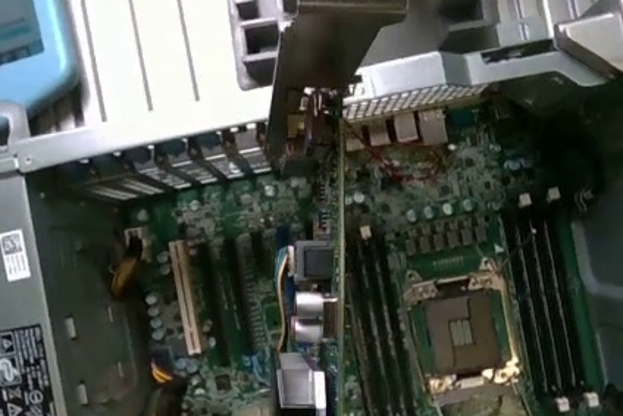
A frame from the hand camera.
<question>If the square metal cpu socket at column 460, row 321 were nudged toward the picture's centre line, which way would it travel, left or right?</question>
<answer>left</answer>
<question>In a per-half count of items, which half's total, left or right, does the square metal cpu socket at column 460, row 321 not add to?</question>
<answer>left</answer>
